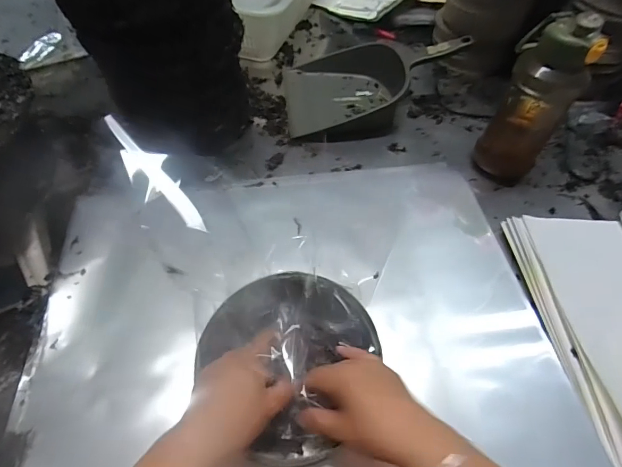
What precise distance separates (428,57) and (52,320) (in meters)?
0.721

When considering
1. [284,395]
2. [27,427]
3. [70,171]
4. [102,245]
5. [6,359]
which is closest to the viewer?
[284,395]

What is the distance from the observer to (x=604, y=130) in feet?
2.347

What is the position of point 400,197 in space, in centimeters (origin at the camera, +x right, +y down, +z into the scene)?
(14.0, -5.6, 61.1)

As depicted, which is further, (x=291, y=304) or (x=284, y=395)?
(x=291, y=304)

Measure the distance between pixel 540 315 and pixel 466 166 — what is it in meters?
0.283

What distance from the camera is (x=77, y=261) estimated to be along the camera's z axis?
494 mm

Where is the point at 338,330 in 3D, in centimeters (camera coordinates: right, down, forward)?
(3.0, 10.6, 42.6)

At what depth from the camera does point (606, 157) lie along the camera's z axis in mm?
680

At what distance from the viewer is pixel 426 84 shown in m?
0.831

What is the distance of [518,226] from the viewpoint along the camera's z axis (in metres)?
0.566

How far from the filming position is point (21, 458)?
0.371 metres

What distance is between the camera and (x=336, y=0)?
3.152ft

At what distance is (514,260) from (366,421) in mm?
346

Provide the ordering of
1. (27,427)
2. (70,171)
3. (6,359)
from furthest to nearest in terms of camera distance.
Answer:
(70,171) → (6,359) → (27,427)

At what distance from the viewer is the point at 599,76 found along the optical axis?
0.721 meters

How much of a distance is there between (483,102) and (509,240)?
375mm

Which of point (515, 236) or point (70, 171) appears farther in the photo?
point (70, 171)

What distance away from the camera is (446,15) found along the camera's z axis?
0.789 meters

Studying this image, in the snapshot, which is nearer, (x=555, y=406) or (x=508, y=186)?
(x=555, y=406)

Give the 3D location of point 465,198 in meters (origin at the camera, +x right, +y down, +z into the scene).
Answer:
(0.240, -0.054, 0.601)

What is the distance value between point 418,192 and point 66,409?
0.536 metres

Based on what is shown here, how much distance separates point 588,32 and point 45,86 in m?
0.895
